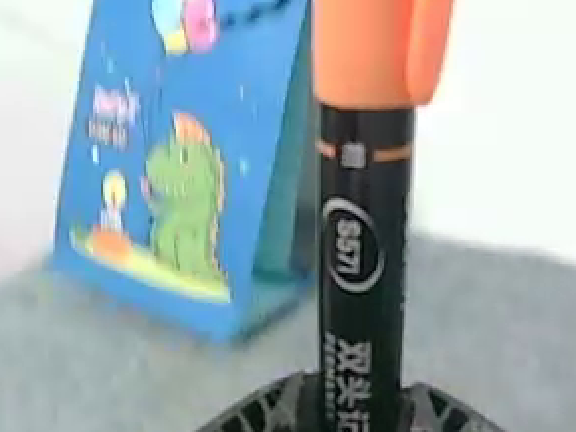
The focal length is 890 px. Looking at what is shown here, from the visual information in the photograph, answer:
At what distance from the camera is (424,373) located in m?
0.488

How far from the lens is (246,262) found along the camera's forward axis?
559 mm

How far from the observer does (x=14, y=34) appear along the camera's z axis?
79.4cm

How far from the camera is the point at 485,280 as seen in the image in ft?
1.781

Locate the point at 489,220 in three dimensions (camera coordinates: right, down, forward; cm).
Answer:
(13.3, 0.3, 57.9)

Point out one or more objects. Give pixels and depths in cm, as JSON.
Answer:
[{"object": "orange marker", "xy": [363, 159], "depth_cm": 10.6}]

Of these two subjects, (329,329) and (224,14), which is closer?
(329,329)

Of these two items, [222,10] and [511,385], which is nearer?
[511,385]

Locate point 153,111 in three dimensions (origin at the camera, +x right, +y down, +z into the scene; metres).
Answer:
(-0.087, -0.068, 0.606)

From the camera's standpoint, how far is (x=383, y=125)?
10.4cm

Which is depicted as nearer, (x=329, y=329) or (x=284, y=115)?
(x=329, y=329)

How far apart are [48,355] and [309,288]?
0.175 meters

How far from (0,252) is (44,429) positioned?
0.537 metres

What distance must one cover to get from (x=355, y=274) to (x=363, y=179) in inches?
0.51

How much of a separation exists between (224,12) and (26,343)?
25.7cm

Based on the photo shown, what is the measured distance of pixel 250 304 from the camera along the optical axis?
0.559 meters

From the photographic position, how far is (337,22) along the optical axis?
0.100 meters

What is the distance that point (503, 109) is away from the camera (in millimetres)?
525
